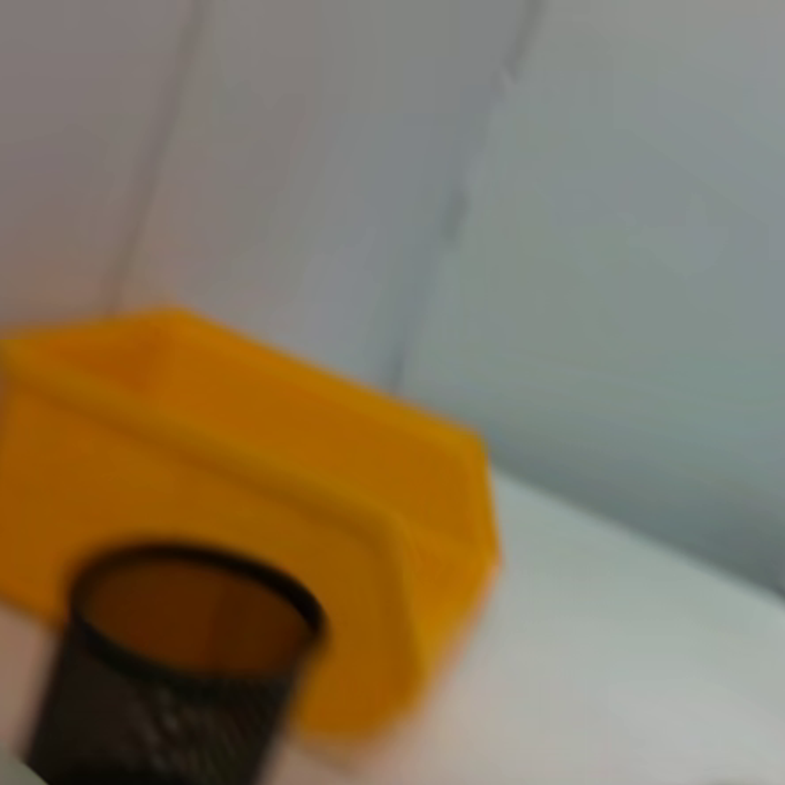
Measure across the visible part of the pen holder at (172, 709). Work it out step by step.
True size ≈ 6.9 cm
Edge pixels: (49, 671), (278, 734)
Apparent size = √((278 - 49)² + (734 - 671)²) = 238 px
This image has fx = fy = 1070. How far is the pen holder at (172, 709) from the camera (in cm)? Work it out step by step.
Distance = focal length · true size / apparent size = 1070 · 6.9 / 238 = 31.0 cm
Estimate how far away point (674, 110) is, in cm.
82.0
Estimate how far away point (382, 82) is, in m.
0.650
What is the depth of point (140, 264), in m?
0.518
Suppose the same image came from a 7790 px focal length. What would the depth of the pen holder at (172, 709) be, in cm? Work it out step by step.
Distance = focal length · true size / apparent size = 7790 · 6.9 / 238 = 225.8 cm
